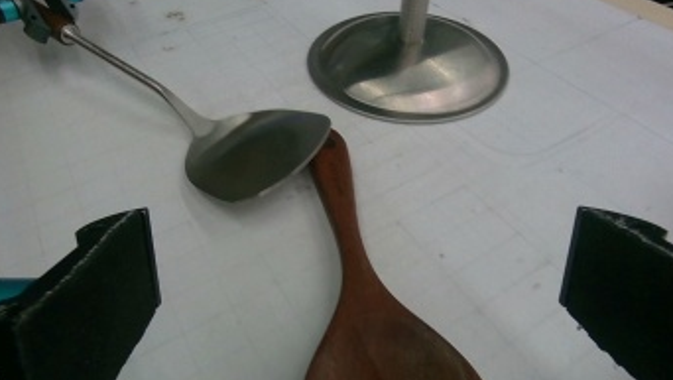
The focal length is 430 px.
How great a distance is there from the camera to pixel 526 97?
301 millimetres

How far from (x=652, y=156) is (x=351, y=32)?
0.735 ft

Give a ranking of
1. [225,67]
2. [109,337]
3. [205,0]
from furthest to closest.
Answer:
[205,0] → [225,67] → [109,337]

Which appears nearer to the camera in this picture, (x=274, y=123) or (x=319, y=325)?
(x=319, y=325)

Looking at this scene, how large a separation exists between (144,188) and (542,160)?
9.16 inches

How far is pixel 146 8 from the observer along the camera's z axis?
38.5 centimetres

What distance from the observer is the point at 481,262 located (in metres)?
0.211

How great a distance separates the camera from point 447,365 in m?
0.161

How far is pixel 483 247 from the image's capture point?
0.217m

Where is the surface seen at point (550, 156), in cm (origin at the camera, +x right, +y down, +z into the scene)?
(12.7, -2.0, 26.2)

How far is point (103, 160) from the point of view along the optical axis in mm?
254

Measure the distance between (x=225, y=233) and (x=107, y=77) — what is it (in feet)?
0.592

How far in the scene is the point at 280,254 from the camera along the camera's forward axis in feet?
0.692

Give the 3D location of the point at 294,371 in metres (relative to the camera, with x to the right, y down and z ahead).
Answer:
(-0.018, 0.075, 0.173)

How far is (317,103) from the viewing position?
0.967 feet

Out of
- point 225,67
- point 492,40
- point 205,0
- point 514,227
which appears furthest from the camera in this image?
point 205,0

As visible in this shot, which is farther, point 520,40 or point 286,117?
point 520,40

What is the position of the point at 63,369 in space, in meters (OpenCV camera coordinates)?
(-0.040, 0.026, 0.059)

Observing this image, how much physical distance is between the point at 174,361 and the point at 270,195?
3.88 inches

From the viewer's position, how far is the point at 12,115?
28.2 centimetres

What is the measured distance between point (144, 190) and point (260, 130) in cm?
7.5

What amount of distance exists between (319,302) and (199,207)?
8.7 centimetres

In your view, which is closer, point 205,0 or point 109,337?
point 109,337
